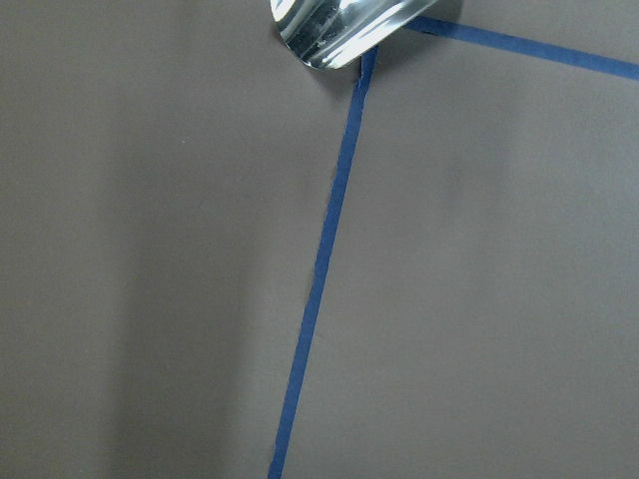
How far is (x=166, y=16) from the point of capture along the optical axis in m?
0.312

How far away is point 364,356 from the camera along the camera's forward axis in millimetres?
337

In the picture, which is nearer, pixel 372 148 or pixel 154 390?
pixel 372 148

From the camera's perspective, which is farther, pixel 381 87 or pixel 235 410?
pixel 235 410

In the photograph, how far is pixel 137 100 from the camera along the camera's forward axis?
0.318 m

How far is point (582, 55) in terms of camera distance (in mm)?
311

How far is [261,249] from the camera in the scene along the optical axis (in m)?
0.329

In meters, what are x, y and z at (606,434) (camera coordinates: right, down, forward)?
(0.212, 0.146, 0.341)

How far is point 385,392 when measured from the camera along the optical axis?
33.9cm

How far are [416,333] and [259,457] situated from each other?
15.0 cm

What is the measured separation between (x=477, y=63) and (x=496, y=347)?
20.1 centimetres

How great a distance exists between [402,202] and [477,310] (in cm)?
9.6

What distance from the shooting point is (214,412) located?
0.342 metres

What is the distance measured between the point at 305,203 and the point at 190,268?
9.5 cm

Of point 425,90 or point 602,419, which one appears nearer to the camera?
point 425,90

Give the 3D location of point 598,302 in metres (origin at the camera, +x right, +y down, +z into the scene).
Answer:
(0.199, 0.047, 0.330)

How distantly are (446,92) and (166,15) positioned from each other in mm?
197

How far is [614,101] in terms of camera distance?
12.39 inches

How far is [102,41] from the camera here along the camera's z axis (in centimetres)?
31.4

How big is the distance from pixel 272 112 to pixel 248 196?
0.060 metres

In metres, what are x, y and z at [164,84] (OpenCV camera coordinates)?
(-0.107, -0.105, 0.316)
